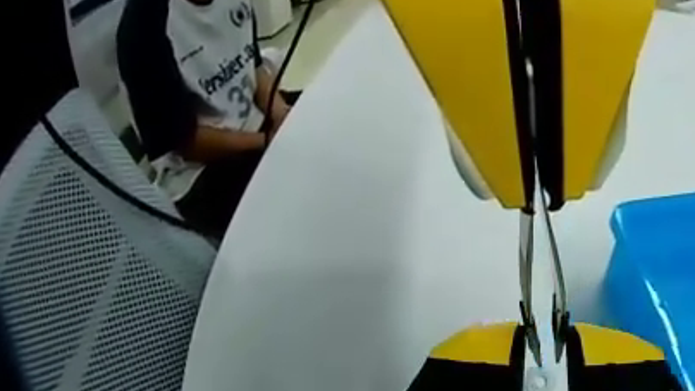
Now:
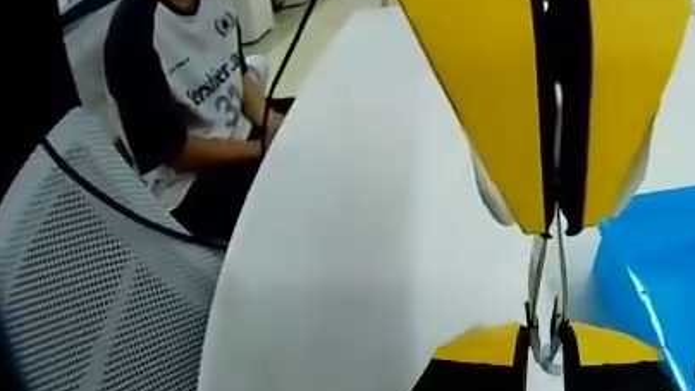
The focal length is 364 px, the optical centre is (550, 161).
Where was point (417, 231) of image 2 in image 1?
[418, 228]
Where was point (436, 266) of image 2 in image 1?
[436, 266]
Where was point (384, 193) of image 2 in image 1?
[387, 187]
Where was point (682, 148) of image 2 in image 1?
out of view
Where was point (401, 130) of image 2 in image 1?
[409, 123]
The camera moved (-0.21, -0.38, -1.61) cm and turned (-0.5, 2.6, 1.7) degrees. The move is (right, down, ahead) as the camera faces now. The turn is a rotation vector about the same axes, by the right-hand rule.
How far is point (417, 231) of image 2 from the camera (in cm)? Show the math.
In image 1: (418, 228)
Lens distortion: too large to triangulate
Depth ≈ 22.1 cm
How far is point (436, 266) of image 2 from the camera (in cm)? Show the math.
In image 1: (436, 266)
Lens distortion: too large to triangulate
Depth ≈ 20.3 cm
